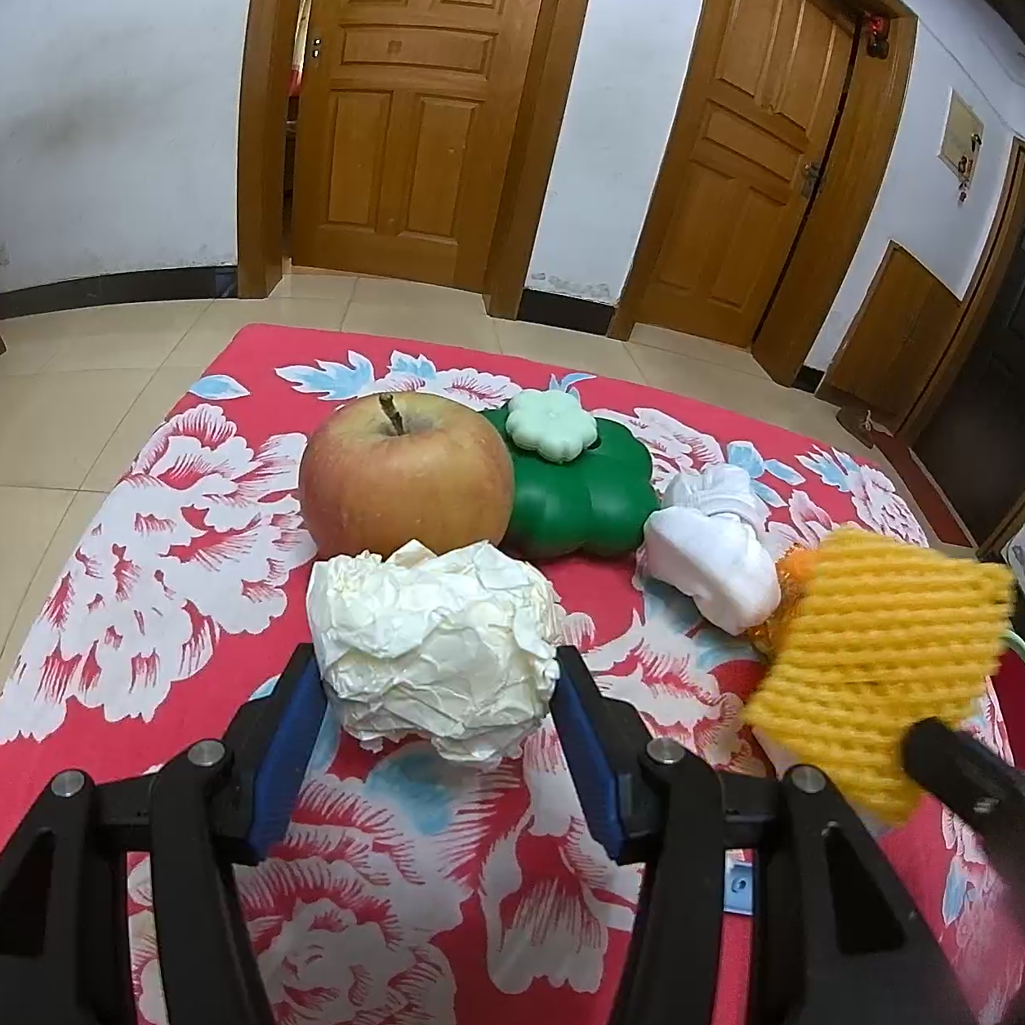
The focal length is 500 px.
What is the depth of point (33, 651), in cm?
13.1
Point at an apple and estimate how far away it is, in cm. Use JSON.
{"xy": [401, 467], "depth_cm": 14.0}
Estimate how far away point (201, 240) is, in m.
1.364
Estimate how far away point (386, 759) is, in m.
0.137
